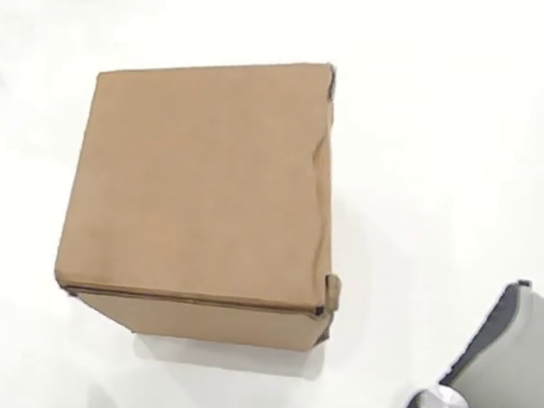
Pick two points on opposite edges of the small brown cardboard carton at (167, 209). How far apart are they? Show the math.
True size ≈ 8.4 cm
Endpoints: (67, 212), (331, 206)
Size in pixels = sqrt((331 - 67)^2 + (212 - 206)^2) = 264 px
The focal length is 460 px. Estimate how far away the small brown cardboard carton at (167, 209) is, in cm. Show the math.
Distance = focal length * true size / size in pixels = 460 * 8.4 / 264 = 14.6 cm
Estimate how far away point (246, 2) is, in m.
0.267
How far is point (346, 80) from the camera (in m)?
0.241
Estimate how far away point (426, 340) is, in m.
0.195
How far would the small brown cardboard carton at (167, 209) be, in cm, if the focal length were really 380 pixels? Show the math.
Distance = focal length * true size / size in pixels = 380 * 8.4 / 264 = 12.1 cm
